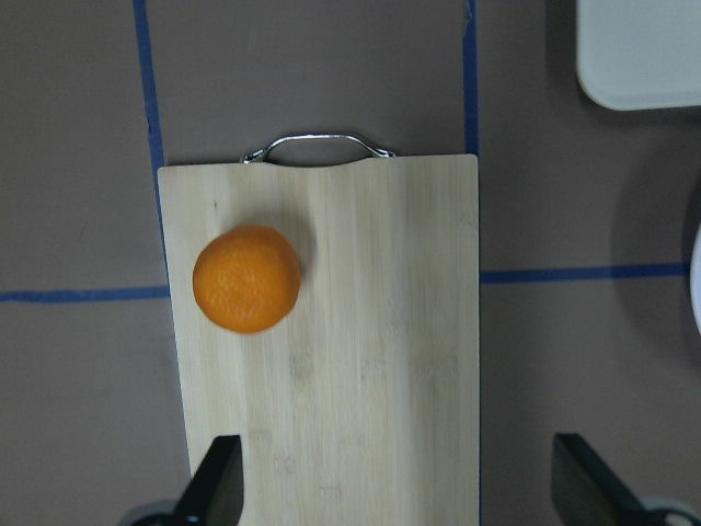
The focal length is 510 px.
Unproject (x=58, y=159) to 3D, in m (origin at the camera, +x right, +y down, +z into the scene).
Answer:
(-0.191, -0.069, 0.329)

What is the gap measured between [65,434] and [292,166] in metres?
0.26

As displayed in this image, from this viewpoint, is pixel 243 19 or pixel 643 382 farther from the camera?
pixel 643 382

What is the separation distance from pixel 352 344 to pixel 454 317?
68mm

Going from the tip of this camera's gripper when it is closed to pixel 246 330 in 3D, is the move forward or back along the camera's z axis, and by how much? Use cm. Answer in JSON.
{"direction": "forward", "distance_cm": 11.8}

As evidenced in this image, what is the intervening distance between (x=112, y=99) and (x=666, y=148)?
0.34 metres

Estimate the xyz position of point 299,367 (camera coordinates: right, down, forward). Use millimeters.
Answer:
(-35, 68, 334)

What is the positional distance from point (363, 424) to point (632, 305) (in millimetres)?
193

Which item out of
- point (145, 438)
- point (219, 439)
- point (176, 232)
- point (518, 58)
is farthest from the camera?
point (145, 438)

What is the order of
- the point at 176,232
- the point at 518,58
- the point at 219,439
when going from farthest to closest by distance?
the point at 176,232 → the point at 518,58 → the point at 219,439

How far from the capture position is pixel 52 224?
1.110 feet

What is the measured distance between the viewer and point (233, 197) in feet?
1.04

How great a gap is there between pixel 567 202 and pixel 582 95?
6.4 centimetres

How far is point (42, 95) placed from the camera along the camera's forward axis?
0.32 m

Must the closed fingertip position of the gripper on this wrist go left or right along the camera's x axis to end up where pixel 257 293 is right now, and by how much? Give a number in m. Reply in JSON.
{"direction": "left", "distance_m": 0.063}

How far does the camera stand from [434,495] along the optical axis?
34.9 cm

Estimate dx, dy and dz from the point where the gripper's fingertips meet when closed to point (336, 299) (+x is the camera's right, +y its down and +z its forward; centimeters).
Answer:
(-2.3, -3.5, 16.4)

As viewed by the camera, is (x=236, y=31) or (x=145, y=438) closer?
(x=236, y=31)

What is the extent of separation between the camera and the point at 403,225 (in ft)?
1.03

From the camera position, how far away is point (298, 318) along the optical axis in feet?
1.07

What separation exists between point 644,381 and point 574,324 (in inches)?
2.49

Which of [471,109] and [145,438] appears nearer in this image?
[471,109]

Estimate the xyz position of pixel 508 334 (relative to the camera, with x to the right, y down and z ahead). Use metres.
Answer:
(0.103, 0.046, 0.338)

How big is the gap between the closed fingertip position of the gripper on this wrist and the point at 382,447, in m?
0.20

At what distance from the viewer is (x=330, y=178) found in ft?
1.02

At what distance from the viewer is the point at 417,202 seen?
0.31 metres

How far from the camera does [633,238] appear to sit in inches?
12.70
